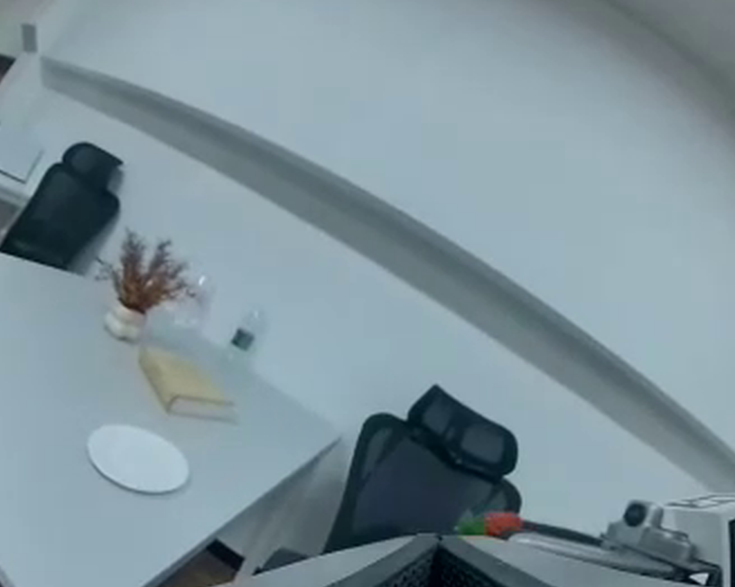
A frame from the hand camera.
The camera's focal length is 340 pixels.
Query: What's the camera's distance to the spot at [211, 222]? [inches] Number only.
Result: 53.8
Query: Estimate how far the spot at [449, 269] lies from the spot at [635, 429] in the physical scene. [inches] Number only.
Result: 36.7
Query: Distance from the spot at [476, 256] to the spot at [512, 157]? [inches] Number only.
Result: 15.4
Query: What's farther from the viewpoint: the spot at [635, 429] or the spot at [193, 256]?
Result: spot at [193, 256]
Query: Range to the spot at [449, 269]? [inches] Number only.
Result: 46.6
